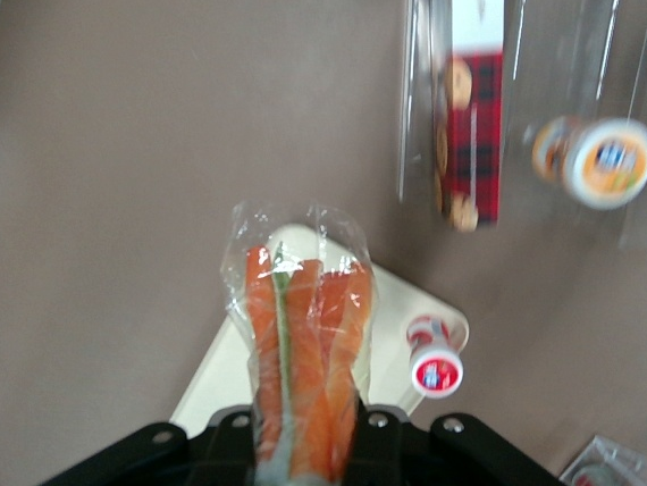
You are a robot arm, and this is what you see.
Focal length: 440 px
The distance separating the sandwich at (303, 344) and the point at (497, 64) is roughly 302 mm.
The sandwich at (303, 344) is at a depth of 123 mm.
The estimated depth of the point at (470, 0) from the camera is 317 mm.
